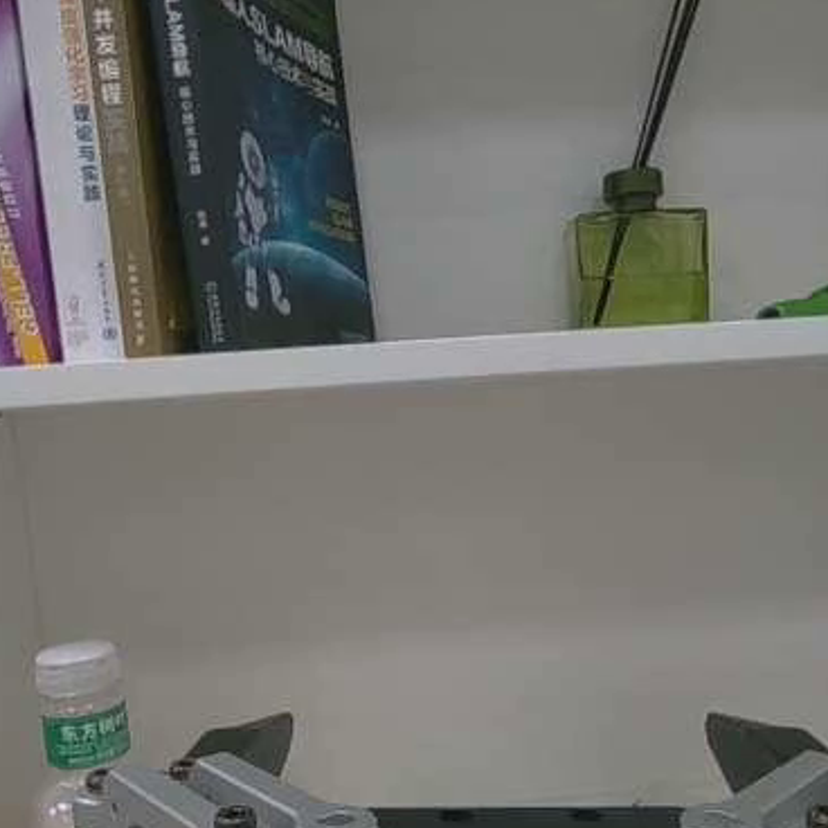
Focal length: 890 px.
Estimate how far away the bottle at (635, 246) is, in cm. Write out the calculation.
Real size: about 9.2 cm
Opposite edges: (571, 248), (706, 244)
Size in the image = sqrt((706 - 571)^2 + (248 - 244)^2) = 135 px
Distance from the camera = focal length * real size / size in the image = 890 * 9.2 / 135 = 60.7 cm
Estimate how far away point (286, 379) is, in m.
0.308
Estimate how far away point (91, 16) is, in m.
0.411
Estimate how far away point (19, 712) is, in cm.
58.6
